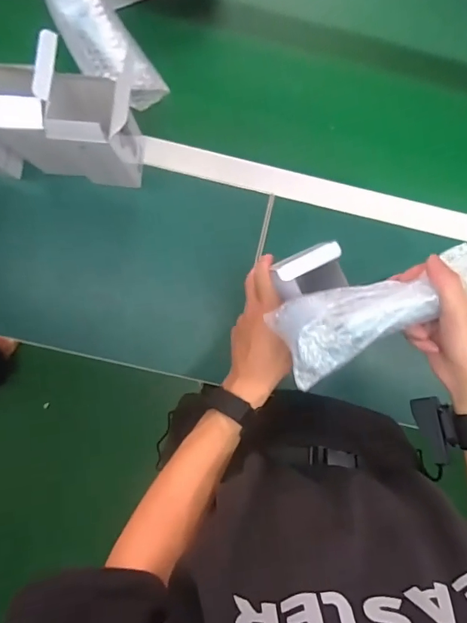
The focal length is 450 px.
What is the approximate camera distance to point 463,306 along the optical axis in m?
0.394

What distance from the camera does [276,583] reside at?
0.279 meters

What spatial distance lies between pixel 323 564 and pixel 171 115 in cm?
64.4

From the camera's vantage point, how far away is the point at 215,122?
720 millimetres

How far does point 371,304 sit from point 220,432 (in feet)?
0.598

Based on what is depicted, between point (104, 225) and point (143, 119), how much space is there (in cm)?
17.2

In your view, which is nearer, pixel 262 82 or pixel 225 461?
pixel 225 461

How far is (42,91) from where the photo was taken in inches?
18.41

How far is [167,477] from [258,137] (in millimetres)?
535

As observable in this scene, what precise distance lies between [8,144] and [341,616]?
656 millimetres

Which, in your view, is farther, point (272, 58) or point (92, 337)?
point (92, 337)

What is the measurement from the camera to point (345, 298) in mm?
410

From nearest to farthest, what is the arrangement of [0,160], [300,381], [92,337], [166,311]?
[300,381] → [0,160] → [166,311] → [92,337]

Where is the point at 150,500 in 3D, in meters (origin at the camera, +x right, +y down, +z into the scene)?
(-0.072, 0.168, 0.401)

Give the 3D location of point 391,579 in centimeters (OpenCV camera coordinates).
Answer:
(10.1, 17.1, 28.0)

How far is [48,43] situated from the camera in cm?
47.0

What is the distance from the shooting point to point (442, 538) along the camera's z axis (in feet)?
1.019

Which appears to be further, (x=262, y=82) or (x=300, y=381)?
(x=262, y=82)

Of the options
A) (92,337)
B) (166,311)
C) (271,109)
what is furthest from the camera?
(92,337)

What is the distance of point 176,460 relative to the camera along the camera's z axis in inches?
16.55

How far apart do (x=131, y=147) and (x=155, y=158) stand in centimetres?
6.3

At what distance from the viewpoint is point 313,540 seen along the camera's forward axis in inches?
12.62

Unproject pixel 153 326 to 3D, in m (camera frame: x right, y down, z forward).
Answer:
(-0.139, 0.027, 0.816)
